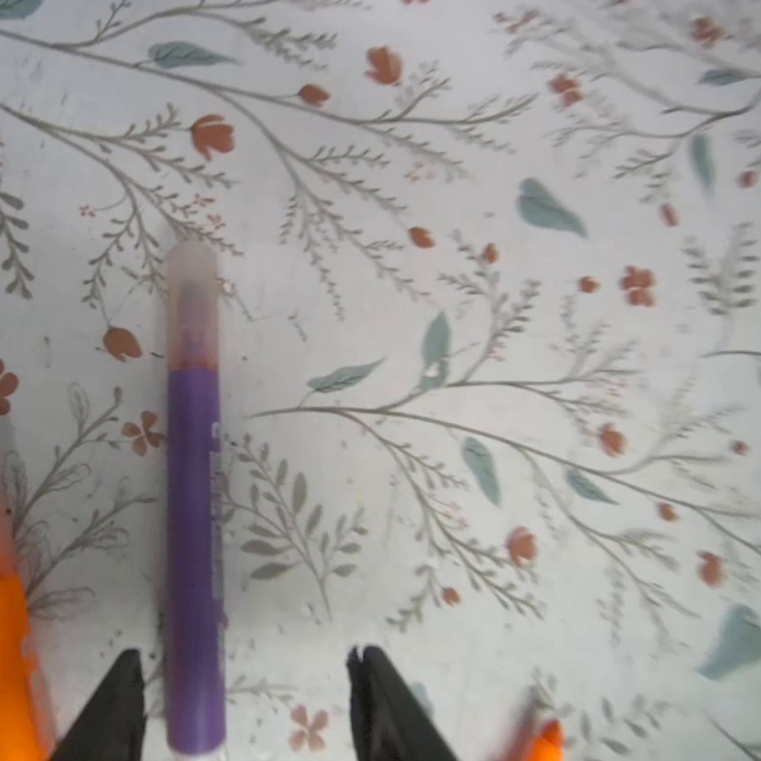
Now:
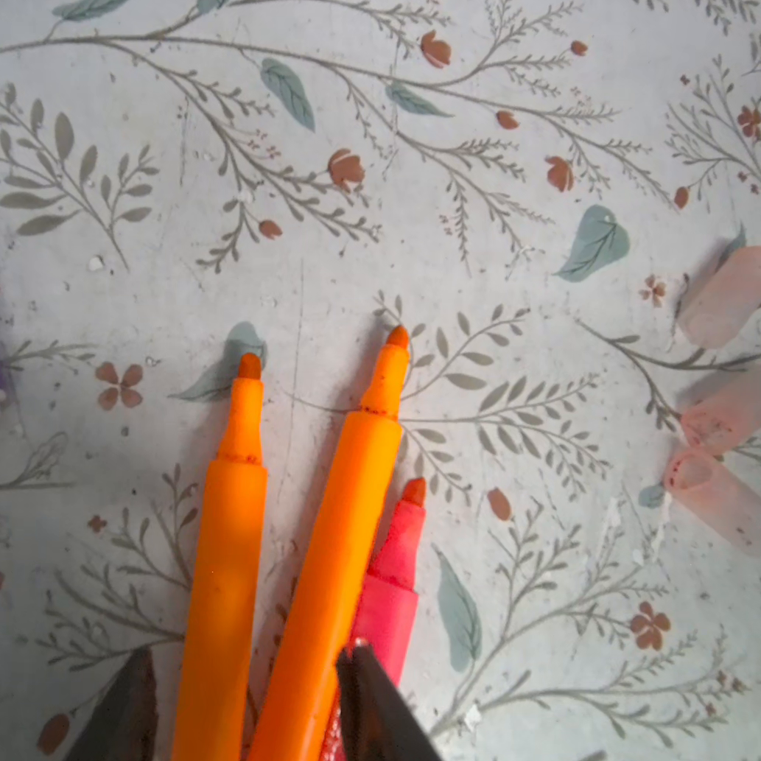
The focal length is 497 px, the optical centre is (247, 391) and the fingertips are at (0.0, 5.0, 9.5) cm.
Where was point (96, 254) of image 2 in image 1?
[308, 603]
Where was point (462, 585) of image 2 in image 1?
out of view
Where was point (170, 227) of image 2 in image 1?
[370, 584]
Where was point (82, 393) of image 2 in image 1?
[278, 732]
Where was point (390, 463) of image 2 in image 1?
out of view
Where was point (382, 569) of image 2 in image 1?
out of view
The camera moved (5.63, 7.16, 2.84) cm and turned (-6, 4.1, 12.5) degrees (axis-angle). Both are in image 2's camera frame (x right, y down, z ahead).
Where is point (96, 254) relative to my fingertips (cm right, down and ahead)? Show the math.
Match in image 1: (308, 603)
Lens distortion: small, but non-square pixels can throw off triangulation
Estimated depth: about 12.6 cm
Right of the camera: about -3.8 cm
Down from the camera: about -3.3 cm
Offset = (right, down, depth) - fingertips = (-3.8, -3.3, 12.6) - (0.0, 5.0, 9.5) = (-3.8, -8.3, 3.1) cm
Between the fingers? no
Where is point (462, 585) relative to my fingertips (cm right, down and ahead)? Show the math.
Match in image 1: out of view, so can't triangulate
Estimated depth: about 13.9 cm
Right of the camera: about 6.0 cm
Down from the camera: about 5.1 cm
Offset = (right, down, depth) - fingertips = (6.0, 5.1, 13.9) - (0.0, 5.0, 9.5) = (6.0, 0.1, 4.4) cm
Between the fingers? no
